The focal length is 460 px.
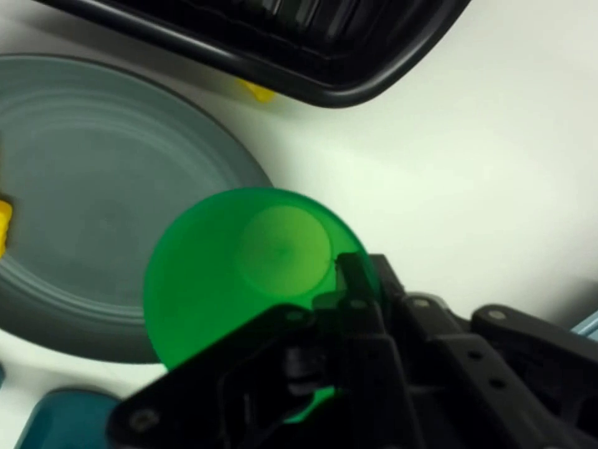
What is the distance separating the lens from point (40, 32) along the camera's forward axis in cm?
23.6

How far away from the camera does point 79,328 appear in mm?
358

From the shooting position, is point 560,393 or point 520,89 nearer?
point 560,393

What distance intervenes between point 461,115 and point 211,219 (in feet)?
0.552

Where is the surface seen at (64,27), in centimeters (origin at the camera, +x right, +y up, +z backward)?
(-12.4, 10.4, -23.5)

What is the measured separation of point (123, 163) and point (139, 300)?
0.417 feet

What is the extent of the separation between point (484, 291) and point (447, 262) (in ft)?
0.156

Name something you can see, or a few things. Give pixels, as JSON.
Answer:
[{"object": "green cup", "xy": [237, 268]}]

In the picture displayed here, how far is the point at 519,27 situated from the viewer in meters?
0.236

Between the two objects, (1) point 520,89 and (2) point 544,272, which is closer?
(1) point 520,89

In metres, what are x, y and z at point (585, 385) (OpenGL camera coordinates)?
(0.063, -0.035, -0.104)

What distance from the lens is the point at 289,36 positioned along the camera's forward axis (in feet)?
0.768

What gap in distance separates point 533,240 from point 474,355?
0.872 ft

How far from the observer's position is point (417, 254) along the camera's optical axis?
340 mm

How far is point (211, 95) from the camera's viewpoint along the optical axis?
25.8cm

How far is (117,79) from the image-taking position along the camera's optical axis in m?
0.233

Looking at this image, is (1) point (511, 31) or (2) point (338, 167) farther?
(2) point (338, 167)

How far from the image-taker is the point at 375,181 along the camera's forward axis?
29.8cm
